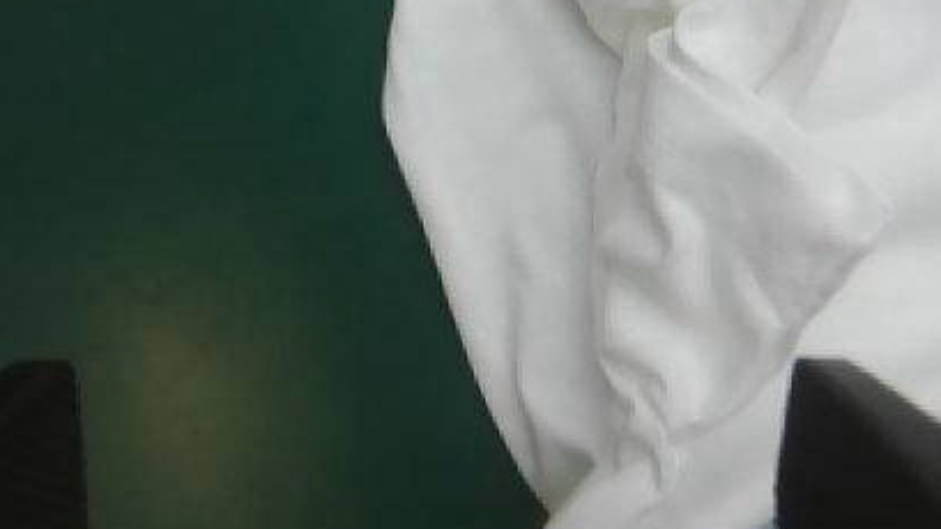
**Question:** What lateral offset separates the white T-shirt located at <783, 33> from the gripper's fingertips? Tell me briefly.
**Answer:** Estimate: 8.6 cm right.

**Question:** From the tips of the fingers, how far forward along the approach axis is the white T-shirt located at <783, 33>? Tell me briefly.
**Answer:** 16.5 cm along the approach axis.

